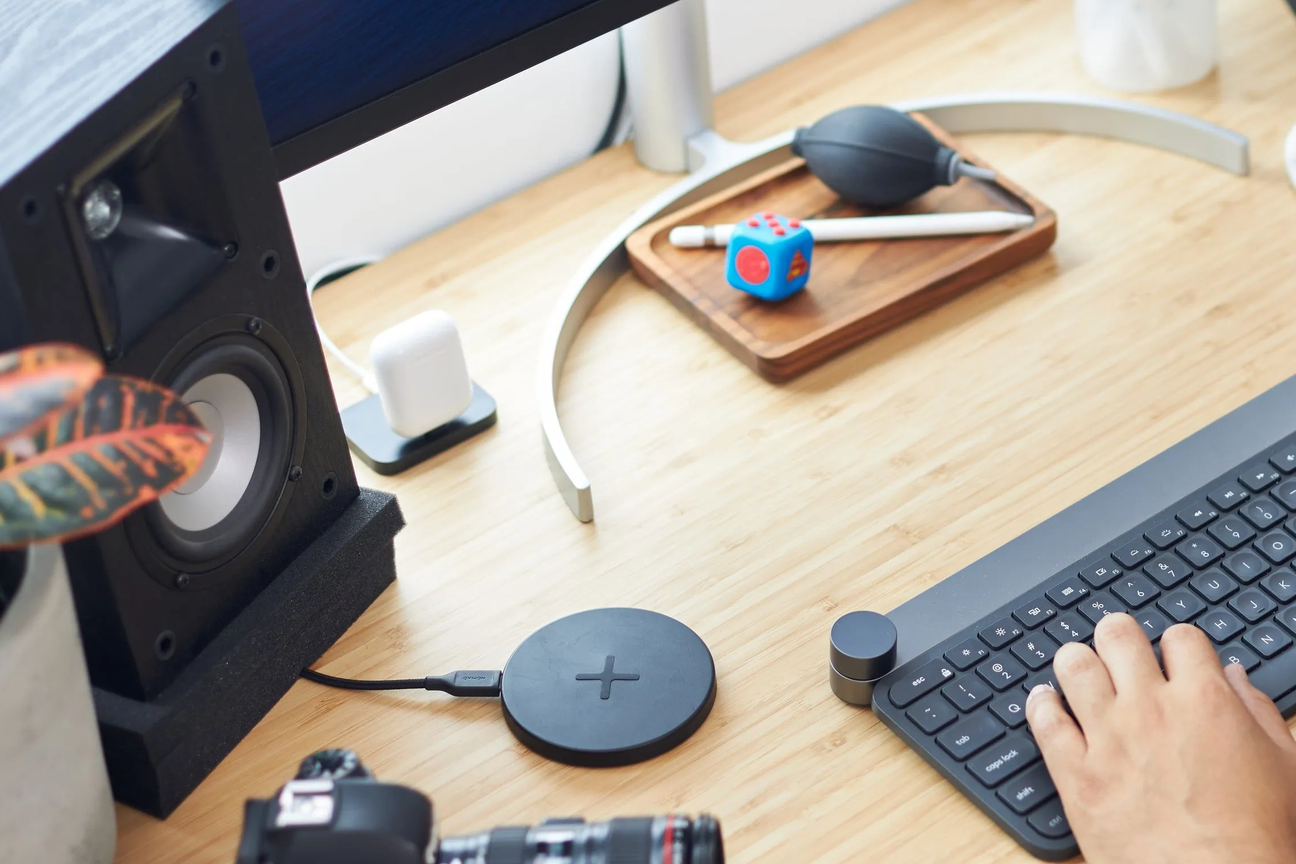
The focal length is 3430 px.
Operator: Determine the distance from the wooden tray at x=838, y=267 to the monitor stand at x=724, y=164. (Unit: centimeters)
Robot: about 9.2 centimeters
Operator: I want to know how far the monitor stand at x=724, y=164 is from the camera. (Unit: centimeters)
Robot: about 166.0 centimeters
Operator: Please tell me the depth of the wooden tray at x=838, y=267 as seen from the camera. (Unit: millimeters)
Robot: about 1611 millimeters
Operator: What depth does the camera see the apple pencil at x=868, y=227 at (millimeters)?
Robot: about 1622 millimeters
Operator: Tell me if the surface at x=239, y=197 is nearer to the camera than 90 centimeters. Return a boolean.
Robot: false
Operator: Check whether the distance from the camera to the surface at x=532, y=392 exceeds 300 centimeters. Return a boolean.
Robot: false
